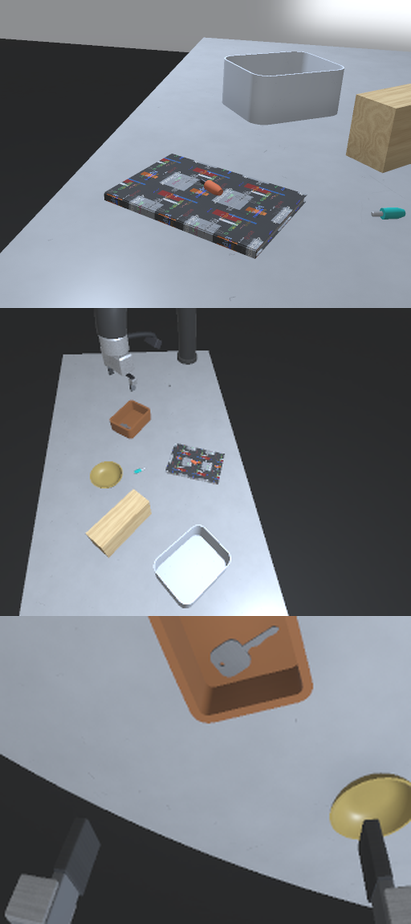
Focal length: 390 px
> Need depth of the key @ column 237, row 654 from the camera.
approx. 11.3 inches
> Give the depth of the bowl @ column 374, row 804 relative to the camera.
approx. 15.3 inches
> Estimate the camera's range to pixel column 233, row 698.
approx. 11.4 inches
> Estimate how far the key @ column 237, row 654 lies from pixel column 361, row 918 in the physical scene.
approx. 106.0 inches
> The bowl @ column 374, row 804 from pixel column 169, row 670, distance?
approx. 10.1 inches
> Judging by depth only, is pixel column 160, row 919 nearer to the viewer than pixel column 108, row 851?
no
